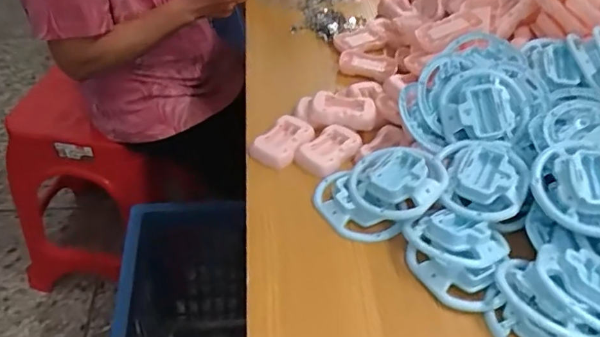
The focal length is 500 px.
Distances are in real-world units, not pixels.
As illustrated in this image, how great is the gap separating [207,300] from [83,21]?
0.67 meters

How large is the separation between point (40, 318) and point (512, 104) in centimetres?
113.4

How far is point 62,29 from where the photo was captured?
0.74 m

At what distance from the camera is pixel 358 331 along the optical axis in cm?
47.0

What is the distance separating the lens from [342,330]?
0.47 metres

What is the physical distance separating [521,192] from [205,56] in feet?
2.21

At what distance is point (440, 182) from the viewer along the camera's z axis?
52.8 cm

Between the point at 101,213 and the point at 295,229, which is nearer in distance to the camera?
the point at 295,229

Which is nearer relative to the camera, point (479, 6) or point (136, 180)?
point (479, 6)

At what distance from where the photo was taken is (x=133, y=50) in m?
0.78

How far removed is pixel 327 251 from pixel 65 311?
0.94 meters

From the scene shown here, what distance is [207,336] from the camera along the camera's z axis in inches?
44.71

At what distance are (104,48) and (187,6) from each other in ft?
0.50

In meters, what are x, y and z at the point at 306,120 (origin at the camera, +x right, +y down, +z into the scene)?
(0.008, -0.063, 0.649)

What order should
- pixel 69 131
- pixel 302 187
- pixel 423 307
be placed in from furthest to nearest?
pixel 69 131 → pixel 302 187 → pixel 423 307

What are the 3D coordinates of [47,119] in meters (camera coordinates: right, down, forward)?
(-0.524, -0.103, 1.012)

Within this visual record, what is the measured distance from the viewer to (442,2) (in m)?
0.83

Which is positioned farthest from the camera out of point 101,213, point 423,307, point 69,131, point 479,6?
point 101,213

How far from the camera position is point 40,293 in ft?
3.94

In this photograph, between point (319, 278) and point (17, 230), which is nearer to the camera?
point (319, 278)

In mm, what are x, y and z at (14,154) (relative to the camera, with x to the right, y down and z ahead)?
(-595, -30, 1015)

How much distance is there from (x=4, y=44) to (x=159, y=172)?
136.3 cm

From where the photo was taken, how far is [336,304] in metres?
0.48
